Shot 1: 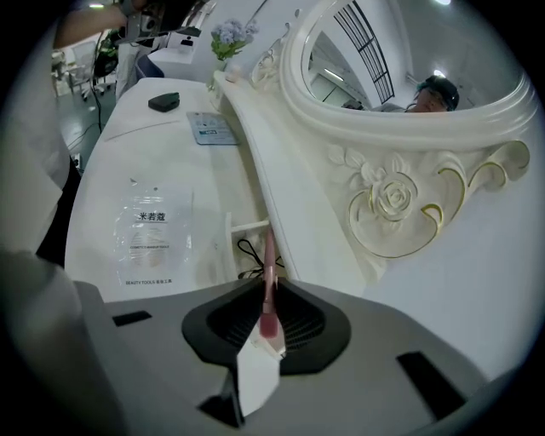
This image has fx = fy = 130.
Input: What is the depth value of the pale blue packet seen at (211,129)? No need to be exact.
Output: Approx. 10 inches
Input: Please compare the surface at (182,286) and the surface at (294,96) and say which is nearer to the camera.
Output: The surface at (182,286)
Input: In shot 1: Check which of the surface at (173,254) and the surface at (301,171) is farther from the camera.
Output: The surface at (301,171)
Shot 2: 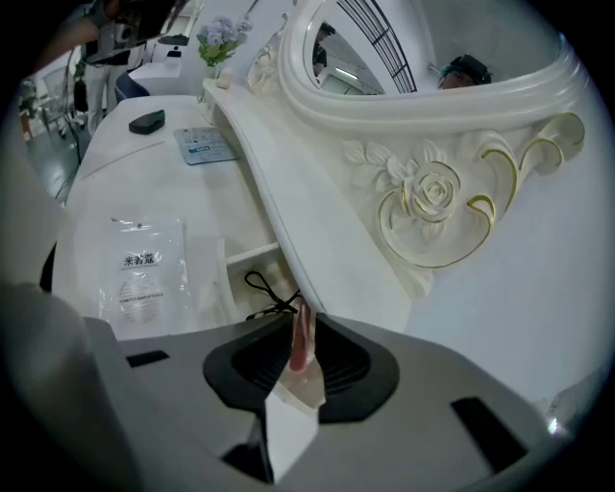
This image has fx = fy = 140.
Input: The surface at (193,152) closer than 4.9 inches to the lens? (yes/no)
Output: No
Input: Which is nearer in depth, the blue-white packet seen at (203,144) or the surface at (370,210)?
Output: The surface at (370,210)
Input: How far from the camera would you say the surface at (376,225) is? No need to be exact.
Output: Approx. 7 inches
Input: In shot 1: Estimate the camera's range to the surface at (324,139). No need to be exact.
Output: Approx. 8 inches
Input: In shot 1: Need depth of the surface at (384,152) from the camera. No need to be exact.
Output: Approx. 5 inches
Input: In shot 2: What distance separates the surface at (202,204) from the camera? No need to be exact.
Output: Approx. 7 inches
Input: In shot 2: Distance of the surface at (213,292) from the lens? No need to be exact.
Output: Approx. 6 inches
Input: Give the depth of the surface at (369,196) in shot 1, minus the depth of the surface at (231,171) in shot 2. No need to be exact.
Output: -3 inches
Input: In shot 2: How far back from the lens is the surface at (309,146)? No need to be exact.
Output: Approx. 9 inches
